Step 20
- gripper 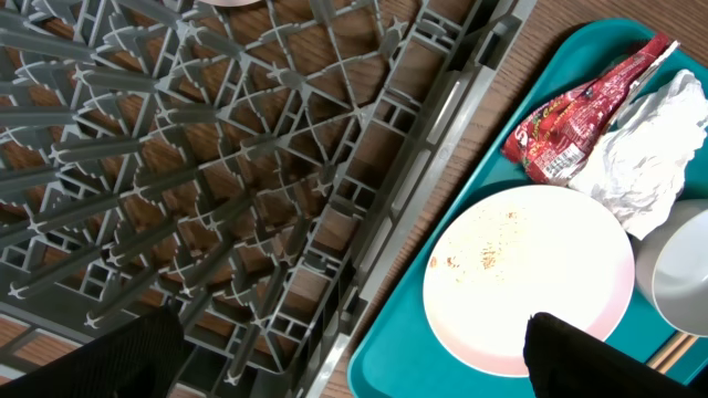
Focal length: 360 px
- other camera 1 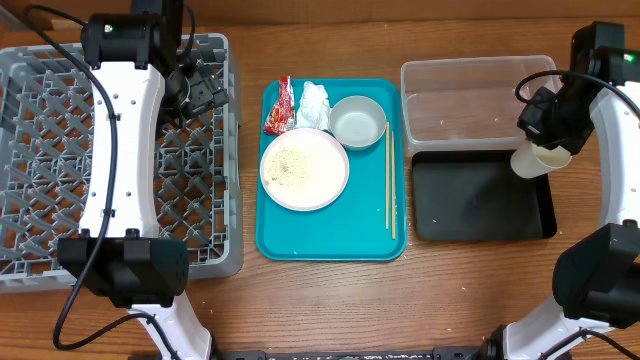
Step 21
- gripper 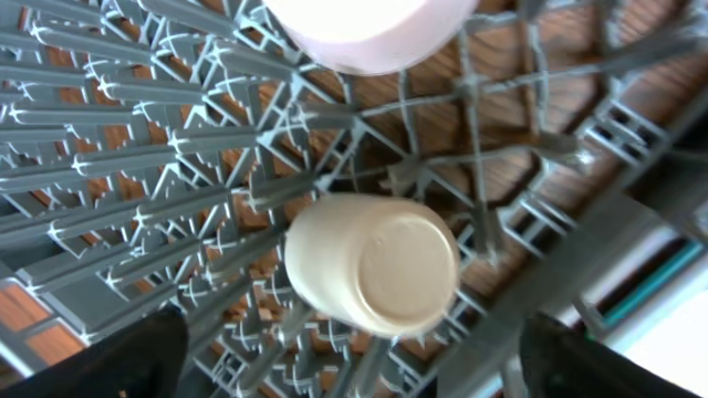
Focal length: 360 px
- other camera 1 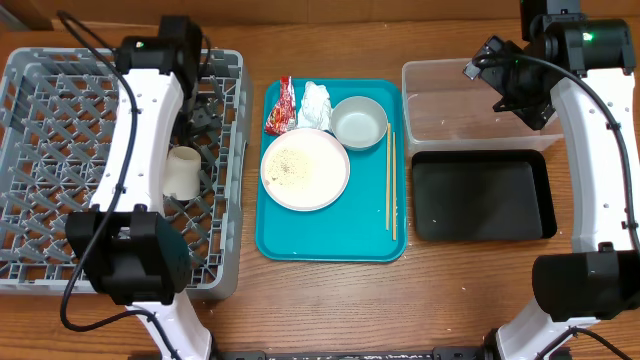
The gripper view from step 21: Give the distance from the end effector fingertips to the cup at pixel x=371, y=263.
approx. 0.051 meters
